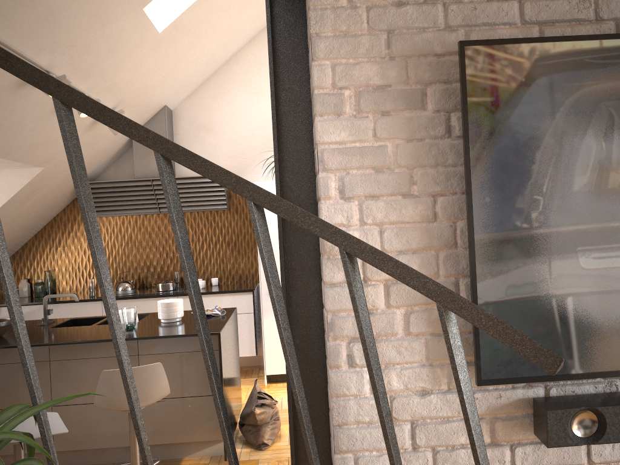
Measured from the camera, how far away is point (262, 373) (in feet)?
18.6

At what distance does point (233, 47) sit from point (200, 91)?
620mm

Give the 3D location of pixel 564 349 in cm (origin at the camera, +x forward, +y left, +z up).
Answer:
(131, -62, -34)

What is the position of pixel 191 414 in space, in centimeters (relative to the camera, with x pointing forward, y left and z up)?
(369, 81, -141)

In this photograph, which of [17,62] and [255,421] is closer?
[17,62]

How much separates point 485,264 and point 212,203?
4.88 metres

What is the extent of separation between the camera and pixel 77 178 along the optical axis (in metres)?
1.25

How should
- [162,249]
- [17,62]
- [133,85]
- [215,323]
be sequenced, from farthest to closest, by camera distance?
[162,249] → [133,85] → [215,323] → [17,62]

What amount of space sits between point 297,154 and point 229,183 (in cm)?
29

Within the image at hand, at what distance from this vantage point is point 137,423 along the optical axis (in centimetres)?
126

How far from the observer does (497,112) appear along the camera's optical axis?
4.25ft

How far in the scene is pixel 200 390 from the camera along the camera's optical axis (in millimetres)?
3695

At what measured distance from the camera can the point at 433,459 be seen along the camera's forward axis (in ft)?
4.46

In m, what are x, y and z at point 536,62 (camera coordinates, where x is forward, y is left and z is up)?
(1.30, -0.55, 0.36)

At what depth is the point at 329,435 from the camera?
1.51 meters

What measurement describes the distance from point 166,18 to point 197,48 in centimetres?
82

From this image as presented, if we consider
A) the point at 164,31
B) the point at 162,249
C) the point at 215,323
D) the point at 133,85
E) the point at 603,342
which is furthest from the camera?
the point at 162,249

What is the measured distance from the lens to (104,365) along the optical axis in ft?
12.1

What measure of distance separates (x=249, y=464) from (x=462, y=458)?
8.38 feet

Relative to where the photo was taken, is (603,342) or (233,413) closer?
(603,342)

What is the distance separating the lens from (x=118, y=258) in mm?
6012

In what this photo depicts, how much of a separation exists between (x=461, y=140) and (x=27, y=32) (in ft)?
9.20

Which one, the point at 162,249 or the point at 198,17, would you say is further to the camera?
the point at 162,249
